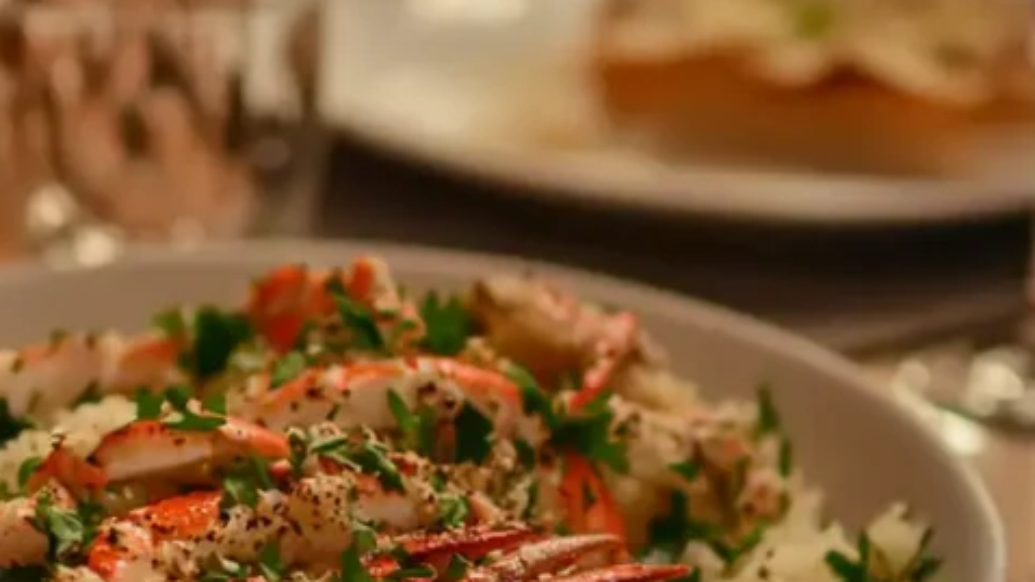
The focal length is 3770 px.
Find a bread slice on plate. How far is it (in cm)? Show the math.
Location: (813, 53)
Opposite edges: (594, 31), (1033, 70)
Size in the image = √((1033 - 594)² + (70 - 31)²) = 441 px
Actual size ≈ 12.3 cm
Depth = focal length × actual size / size in the image = 3770 × 12.3 / 441 = 105.1 cm
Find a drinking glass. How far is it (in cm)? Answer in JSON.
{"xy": [139, 74], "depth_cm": 96.7}
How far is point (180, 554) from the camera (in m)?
0.662
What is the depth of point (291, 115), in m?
0.968
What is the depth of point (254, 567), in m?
0.668
